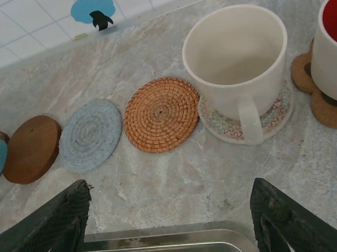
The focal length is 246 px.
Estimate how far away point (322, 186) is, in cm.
21.8
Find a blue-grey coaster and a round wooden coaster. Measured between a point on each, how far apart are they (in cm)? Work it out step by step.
Blue-grey coaster: at (90, 134), depth ≈ 34.6 cm
Round wooden coaster: at (31, 149), depth ≈ 37.3 cm
Gap across the image ≈ 10.3 cm
Depth gap = 37.3 - 34.6 = 2.7 cm
Distance = sqrt(gap across the image^2 + depth gap^2) = sqrt(10.3^2 + 2.7^2) = 10.6 cm
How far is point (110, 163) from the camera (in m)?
0.32
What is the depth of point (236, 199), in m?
0.24
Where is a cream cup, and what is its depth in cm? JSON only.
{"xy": [238, 59], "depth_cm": 25.9}
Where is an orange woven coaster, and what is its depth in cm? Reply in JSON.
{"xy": [161, 113], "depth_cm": 31.7}
